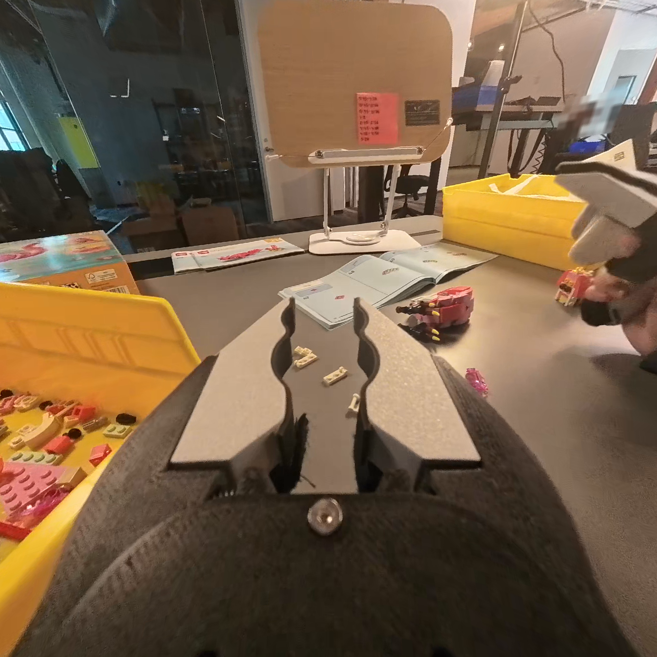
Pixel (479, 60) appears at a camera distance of 4.32 meters.
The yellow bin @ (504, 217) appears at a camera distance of 0.47 meters.
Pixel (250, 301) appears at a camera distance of 0.38 meters.
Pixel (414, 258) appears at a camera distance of 0.47 meters.
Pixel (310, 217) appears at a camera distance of 4.24 meters.
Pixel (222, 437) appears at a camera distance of 0.07 meters.
